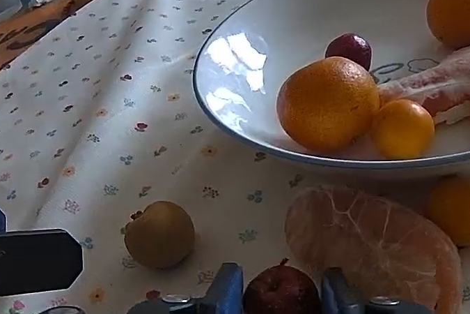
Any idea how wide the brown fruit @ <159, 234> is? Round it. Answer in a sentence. For the brown fruit @ <159, 234>, the width is 3 centimeters.
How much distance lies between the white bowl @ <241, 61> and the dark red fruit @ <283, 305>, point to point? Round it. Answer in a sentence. Measured point to point, the white bowl and the dark red fruit @ <283, 305> are 17 centimeters apart.
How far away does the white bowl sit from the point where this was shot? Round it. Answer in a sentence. The white bowl appears at a camera distance of 27 centimeters.
